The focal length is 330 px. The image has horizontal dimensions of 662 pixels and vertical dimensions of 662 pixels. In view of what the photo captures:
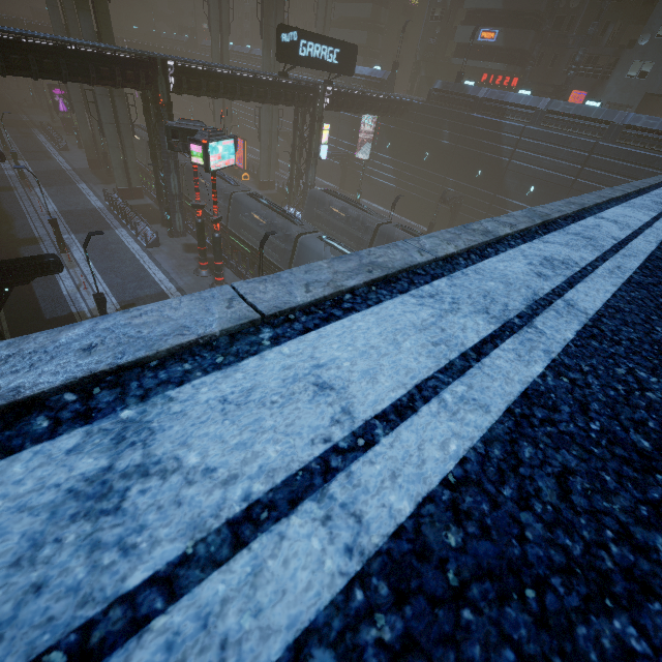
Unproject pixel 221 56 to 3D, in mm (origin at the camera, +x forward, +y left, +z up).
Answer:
(40031, 13198, 33213)

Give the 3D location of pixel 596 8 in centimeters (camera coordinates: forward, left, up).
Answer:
(3381, -2710, 3291)

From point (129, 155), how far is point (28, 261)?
2271cm

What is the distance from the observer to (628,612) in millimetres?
714

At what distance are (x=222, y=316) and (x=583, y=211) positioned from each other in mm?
4603

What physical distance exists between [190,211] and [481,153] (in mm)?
28980

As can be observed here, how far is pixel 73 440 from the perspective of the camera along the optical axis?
85 cm

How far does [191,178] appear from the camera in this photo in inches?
1191

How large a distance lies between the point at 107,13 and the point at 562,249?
37.5 m

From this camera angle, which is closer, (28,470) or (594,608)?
(594,608)

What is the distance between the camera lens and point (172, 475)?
79 centimetres

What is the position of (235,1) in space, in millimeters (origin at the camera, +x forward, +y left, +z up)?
(72438, 20939, 72098)

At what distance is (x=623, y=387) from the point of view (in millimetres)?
1340

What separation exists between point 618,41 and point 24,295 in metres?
58.8

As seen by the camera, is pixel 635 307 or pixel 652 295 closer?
pixel 635 307

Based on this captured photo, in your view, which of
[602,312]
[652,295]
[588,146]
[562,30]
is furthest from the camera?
[562,30]

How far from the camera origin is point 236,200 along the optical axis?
25.3 m

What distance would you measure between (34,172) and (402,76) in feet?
189

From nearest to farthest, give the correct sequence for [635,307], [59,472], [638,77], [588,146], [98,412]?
[59,472]
[98,412]
[635,307]
[588,146]
[638,77]

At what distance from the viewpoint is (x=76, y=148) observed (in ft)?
143

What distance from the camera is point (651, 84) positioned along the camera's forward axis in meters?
31.8

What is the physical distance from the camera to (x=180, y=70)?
21.6m
